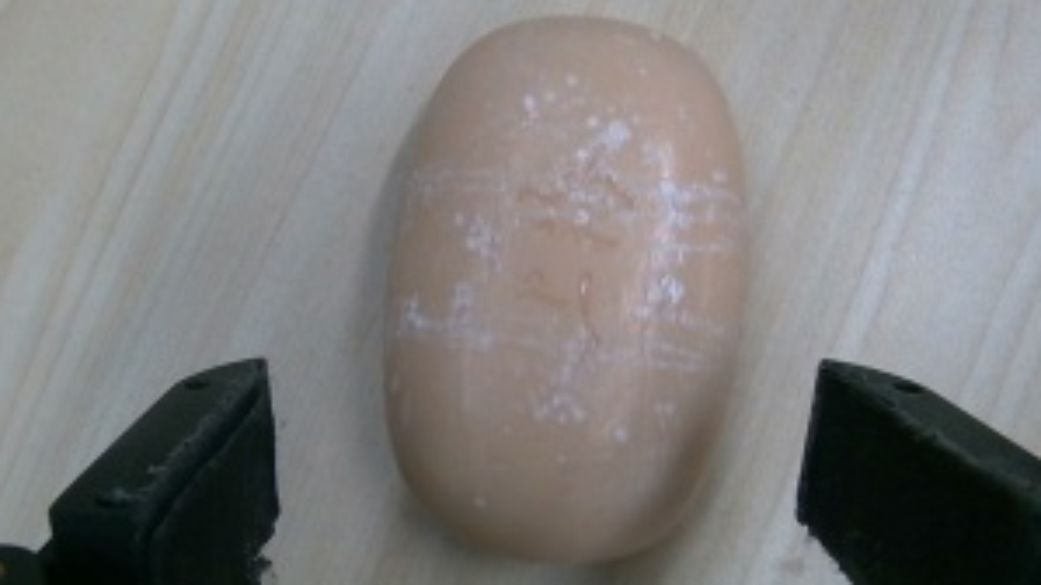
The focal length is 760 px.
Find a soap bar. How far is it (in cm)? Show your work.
Pixel: (565, 283)
Edges: (535, 558), (595, 19)
Span in pixels = √((595 − 535)² + (558 − 19)²) = 542 px
Actual span ≈ 8.9 cm
Depth = focal length × actual span ÷ span in pixels = 760 × 8.9 ÷ 542 = 12.5 cm
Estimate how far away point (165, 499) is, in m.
0.07
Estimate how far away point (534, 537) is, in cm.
11.9
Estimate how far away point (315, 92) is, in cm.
15.0
